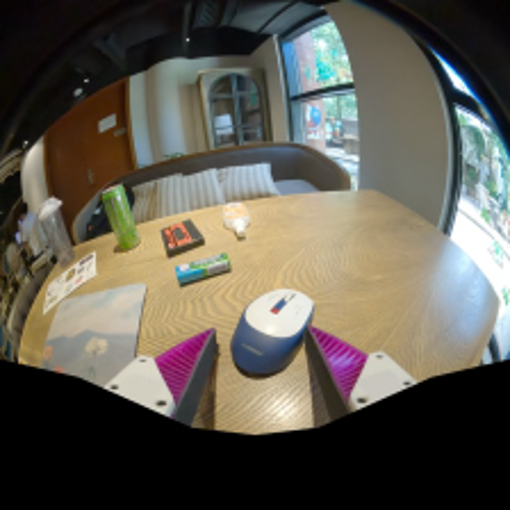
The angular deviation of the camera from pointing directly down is 55 degrees.
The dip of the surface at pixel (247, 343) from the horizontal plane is 38 degrees.
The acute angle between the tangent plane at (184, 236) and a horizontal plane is 2 degrees.
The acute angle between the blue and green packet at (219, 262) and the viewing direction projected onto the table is 72 degrees.
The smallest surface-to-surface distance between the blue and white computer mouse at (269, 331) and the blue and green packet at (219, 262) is 103 mm.
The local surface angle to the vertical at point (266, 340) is 65 degrees.
